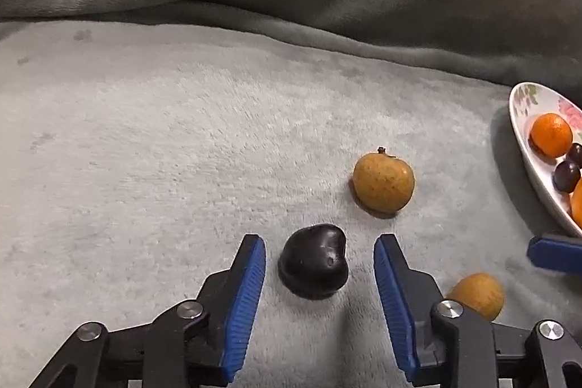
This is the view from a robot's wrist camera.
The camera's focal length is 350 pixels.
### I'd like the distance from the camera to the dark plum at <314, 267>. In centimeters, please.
12 centimeters

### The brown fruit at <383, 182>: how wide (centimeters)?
3 centimeters

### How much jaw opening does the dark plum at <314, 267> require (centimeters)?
3 centimeters

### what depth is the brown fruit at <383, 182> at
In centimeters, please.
15 centimeters

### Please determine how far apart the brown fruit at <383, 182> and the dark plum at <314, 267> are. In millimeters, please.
53 millimeters

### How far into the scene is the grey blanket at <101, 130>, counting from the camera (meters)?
0.14 meters

